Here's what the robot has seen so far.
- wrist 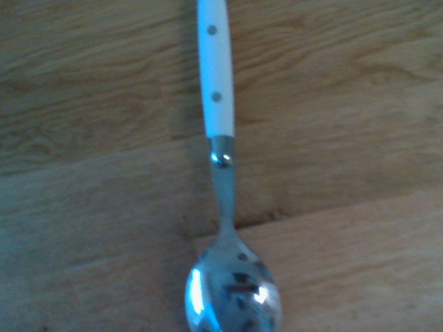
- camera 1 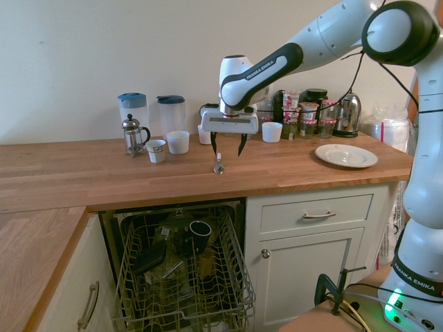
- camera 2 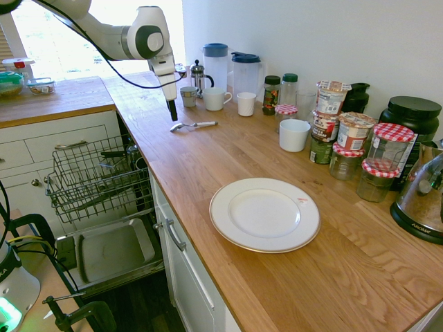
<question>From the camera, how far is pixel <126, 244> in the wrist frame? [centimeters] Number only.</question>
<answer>23.2</answer>
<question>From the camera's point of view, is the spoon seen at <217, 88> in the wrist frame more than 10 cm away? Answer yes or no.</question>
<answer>yes</answer>
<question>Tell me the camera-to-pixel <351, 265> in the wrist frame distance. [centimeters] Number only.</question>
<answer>22.1</answer>
